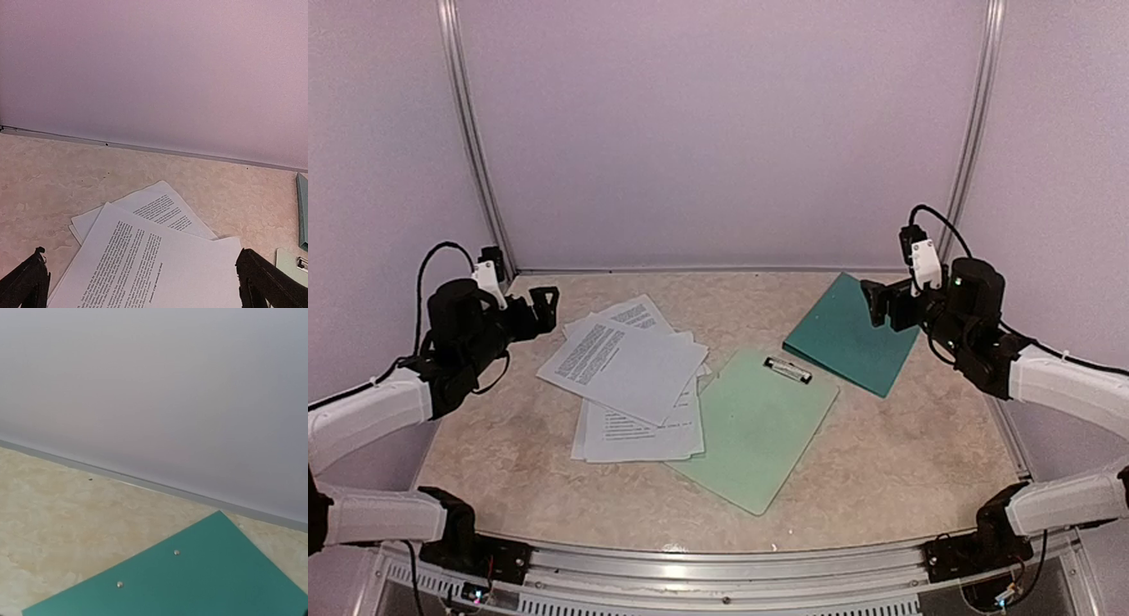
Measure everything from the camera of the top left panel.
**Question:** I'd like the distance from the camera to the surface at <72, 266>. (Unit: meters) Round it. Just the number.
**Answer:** 0.28

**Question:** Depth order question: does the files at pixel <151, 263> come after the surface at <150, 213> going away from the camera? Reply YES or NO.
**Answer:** NO

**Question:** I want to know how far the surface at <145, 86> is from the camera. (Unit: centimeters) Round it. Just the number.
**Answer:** 47

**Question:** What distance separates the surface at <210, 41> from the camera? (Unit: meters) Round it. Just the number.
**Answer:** 0.42

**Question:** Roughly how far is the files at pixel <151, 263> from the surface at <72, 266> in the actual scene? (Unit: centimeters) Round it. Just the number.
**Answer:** 12

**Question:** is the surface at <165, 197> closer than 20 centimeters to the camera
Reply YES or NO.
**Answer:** NO

